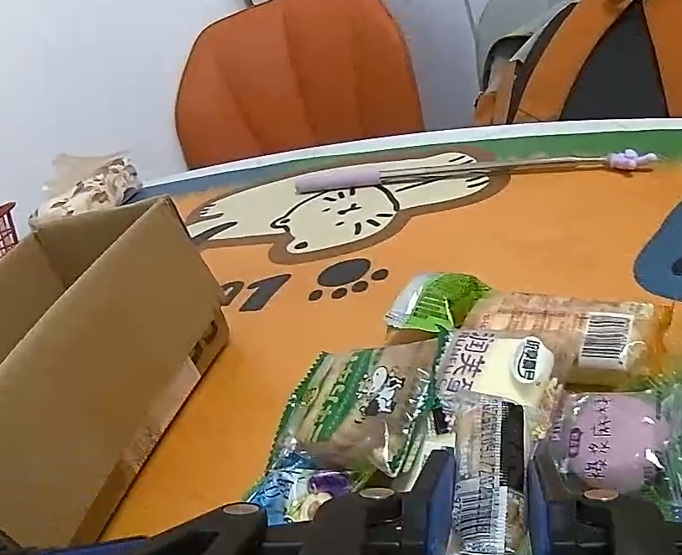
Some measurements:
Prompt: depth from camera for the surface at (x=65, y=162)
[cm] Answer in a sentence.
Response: The distance from the camera to the surface at (x=65, y=162) is 72.1 cm.

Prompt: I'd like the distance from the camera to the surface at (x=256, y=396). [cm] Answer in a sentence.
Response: The distance from the camera to the surface at (x=256, y=396) is 33.6 cm.

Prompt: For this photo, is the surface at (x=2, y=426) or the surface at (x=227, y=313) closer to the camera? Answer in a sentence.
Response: Looking at the surface at (x=2, y=426) and the surface at (x=227, y=313), what sits nearer the lens is the surface at (x=2, y=426).

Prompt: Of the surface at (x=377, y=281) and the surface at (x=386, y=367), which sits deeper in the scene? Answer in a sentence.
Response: Comparing the surface at (x=377, y=281) with the surface at (x=386, y=367), the object at greater depth is the surface at (x=377, y=281).

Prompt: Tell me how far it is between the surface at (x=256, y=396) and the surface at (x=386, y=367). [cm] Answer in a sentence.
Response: The straight-line distance between the surface at (x=256, y=396) and the surface at (x=386, y=367) is 12.4 cm.

